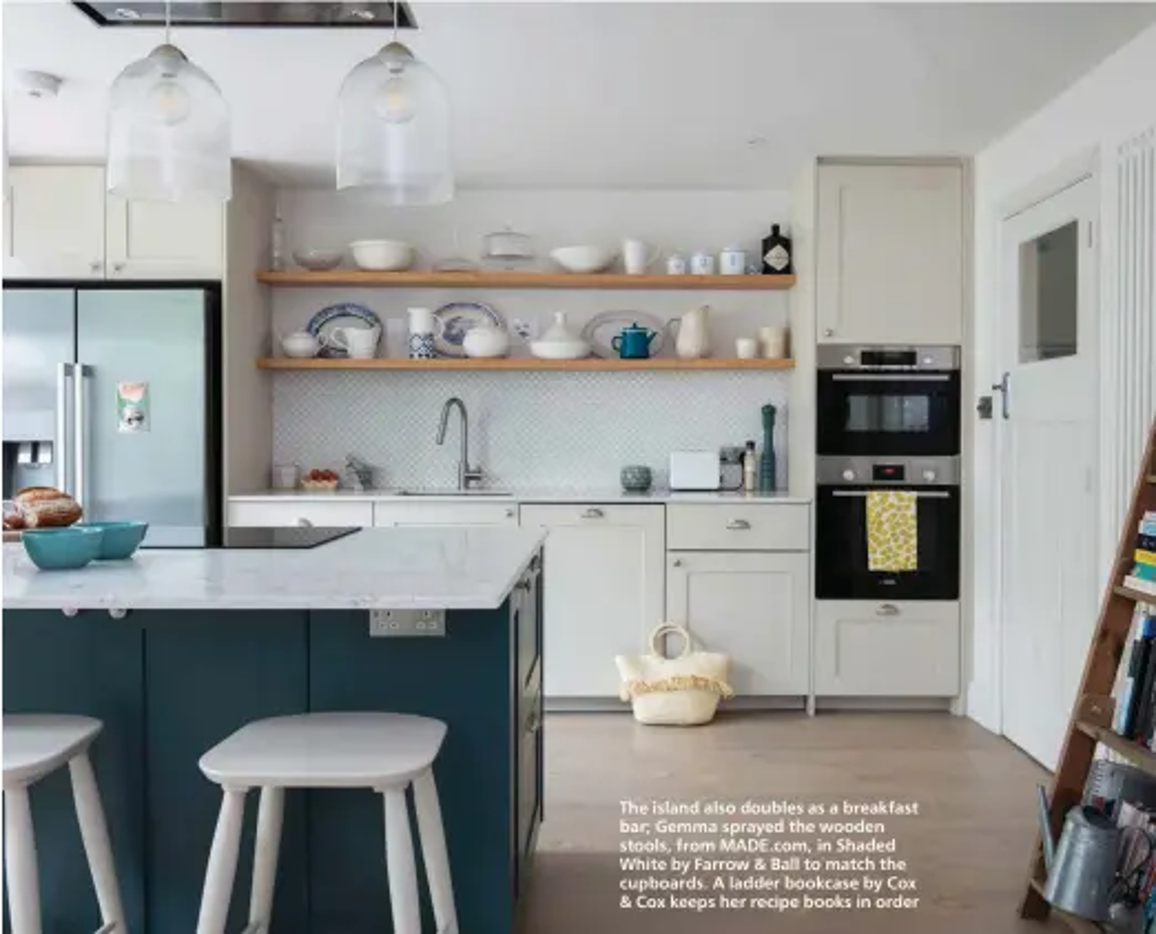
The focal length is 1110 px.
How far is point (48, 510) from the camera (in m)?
2.381
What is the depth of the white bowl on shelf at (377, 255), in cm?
477.0
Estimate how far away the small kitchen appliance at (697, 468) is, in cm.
484.8
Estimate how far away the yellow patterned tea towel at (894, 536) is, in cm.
448.0
